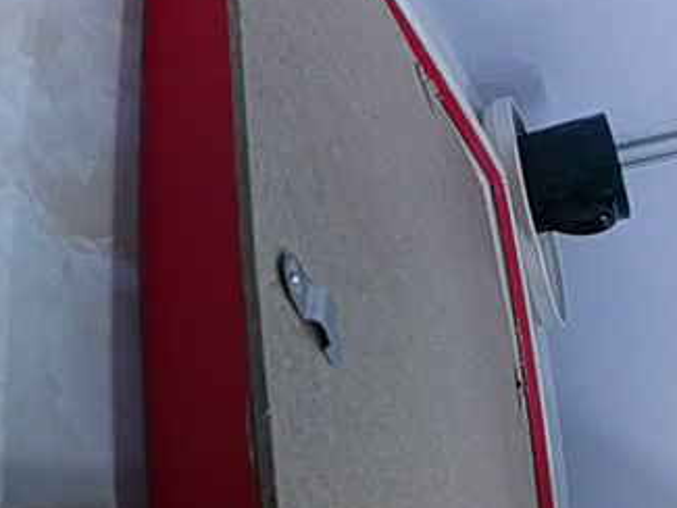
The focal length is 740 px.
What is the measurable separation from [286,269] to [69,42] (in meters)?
0.055

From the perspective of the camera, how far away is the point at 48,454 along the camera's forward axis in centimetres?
9.3

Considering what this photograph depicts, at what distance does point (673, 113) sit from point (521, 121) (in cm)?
22.2

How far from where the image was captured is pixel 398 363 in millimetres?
174

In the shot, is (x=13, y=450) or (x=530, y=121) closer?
(x=13, y=450)

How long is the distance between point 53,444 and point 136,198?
0.050 metres

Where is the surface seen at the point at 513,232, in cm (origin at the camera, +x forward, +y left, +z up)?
(45.1, -10.9, 1.5)

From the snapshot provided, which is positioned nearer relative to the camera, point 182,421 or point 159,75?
point 182,421

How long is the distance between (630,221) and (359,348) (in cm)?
67.8

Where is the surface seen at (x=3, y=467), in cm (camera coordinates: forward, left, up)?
(8.5, 4.3, -2.7)

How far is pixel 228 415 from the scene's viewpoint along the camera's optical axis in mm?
106

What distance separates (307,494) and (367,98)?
13.2cm

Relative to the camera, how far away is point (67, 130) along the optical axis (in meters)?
0.114

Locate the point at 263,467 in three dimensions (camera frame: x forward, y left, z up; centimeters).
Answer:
(10.1, 1.1, -3.0)

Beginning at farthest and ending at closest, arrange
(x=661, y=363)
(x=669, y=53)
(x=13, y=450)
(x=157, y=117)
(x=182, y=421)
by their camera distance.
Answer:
(x=661, y=363)
(x=669, y=53)
(x=157, y=117)
(x=182, y=421)
(x=13, y=450)

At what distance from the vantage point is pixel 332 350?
13.5cm

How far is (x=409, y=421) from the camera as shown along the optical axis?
0.170 m

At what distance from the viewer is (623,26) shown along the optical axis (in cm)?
56.7

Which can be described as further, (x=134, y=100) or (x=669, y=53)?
(x=669, y=53)

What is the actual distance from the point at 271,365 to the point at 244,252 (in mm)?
18

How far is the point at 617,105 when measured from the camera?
69.2 centimetres

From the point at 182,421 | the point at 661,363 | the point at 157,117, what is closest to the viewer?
the point at 182,421

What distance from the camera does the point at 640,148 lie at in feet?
2.453
